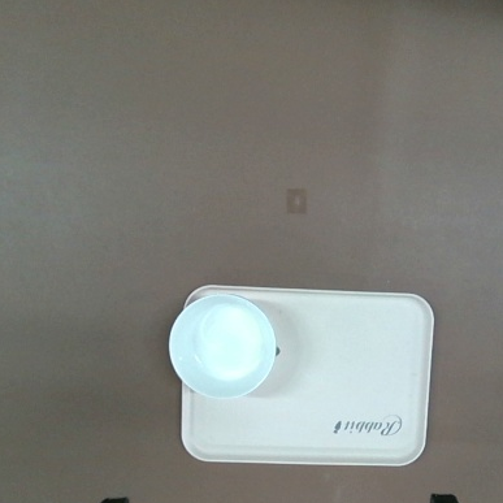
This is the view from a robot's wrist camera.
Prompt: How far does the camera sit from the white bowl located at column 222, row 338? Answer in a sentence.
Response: From the viewpoint of this photo, the white bowl located at column 222, row 338 is 59.7 centimetres away.

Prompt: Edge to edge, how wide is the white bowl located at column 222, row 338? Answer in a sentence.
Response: Side to side, the width of the white bowl located at column 222, row 338 is about 12.0 centimetres.

